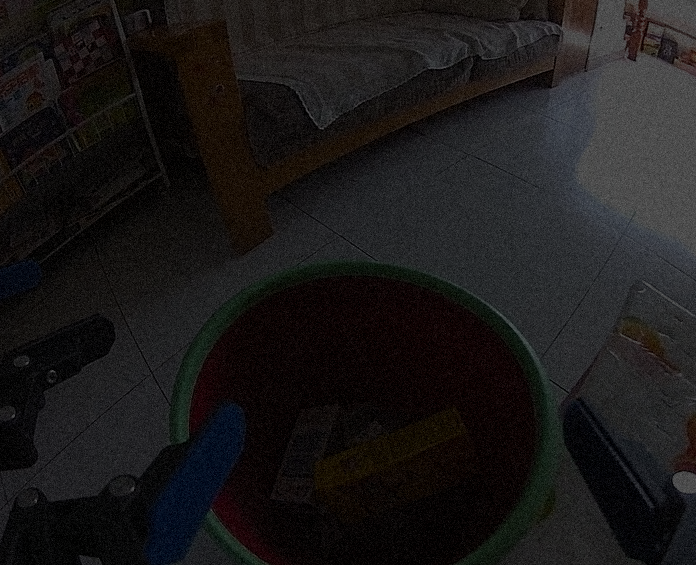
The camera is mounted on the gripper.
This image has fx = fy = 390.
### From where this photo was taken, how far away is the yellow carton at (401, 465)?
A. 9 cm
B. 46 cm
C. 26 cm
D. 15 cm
C.

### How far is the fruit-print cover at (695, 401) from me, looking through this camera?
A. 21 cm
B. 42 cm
A.

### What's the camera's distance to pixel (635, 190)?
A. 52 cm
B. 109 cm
B.

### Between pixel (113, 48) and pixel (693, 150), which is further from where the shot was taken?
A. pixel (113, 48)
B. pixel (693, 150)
B.

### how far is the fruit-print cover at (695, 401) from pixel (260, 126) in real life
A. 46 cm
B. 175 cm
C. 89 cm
C.

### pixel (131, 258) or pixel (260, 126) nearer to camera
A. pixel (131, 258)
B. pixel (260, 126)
B.

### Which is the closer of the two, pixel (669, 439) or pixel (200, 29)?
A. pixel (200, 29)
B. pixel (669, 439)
B.

